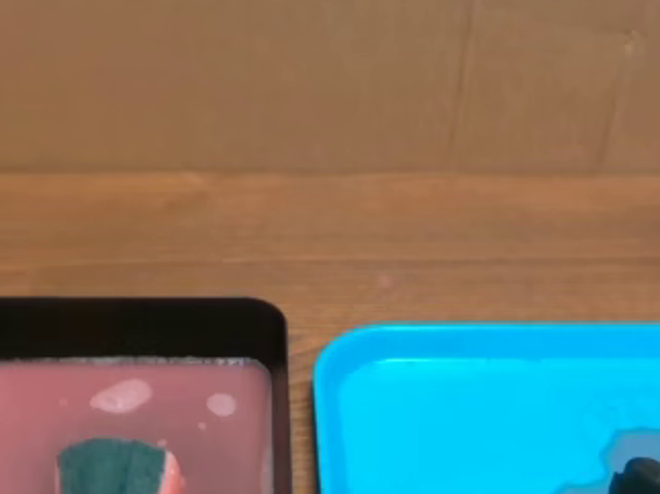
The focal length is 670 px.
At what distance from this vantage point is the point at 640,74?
1.982 ft

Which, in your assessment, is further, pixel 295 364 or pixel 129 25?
pixel 129 25

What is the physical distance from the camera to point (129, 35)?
1.823ft

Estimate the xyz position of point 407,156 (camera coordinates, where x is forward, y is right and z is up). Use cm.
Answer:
(62.4, 7.1, 8.4)

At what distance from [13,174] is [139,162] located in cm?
11.5

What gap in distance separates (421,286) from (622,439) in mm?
160

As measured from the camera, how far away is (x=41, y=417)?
0.322 meters

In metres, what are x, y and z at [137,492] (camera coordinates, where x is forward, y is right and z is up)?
(0.257, -0.076, -0.097)

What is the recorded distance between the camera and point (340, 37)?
57.0 cm

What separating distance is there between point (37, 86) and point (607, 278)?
0.489 meters

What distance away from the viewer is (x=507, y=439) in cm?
33.1

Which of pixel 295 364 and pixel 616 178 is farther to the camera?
pixel 616 178

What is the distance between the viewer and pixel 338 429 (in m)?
0.329

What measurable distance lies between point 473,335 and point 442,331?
0.018 m

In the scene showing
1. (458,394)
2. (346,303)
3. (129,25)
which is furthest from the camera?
(129,25)

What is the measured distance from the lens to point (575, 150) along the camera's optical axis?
2.078ft

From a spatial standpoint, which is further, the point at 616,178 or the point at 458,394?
the point at 616,178

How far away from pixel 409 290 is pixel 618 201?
0.251m

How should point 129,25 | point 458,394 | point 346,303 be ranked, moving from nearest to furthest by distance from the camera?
1. point 458,394
2. point 346,303
3. point 129,25

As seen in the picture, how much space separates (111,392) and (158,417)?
0.108 ft

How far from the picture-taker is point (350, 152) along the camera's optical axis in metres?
0.619

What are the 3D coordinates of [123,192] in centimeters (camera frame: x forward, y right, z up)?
(56.3, -17.9, 4.7)

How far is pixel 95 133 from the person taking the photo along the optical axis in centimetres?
59.3
